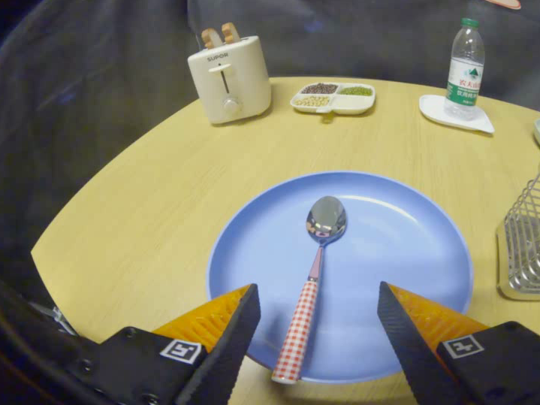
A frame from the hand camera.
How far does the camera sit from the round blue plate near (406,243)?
Depth: 0.184 meters.
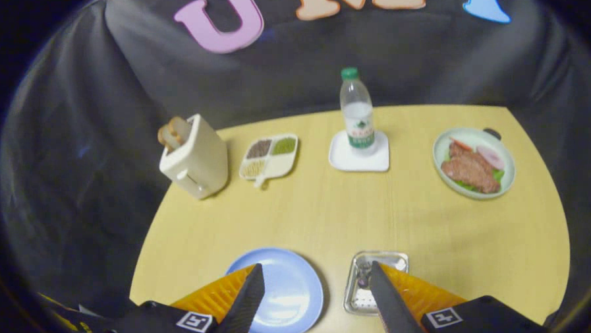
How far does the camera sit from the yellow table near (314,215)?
Depth: 0.426 meters.
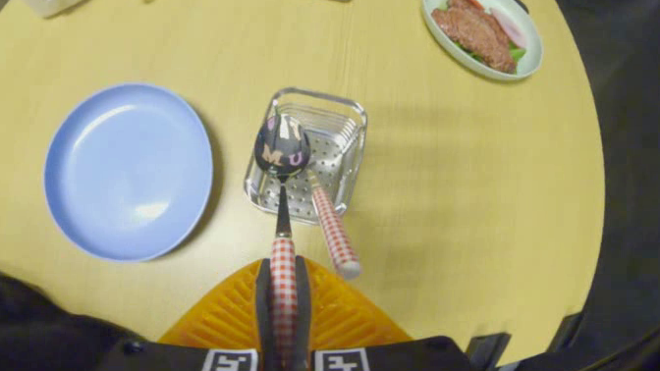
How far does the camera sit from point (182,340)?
Depth: 0.082 meters.
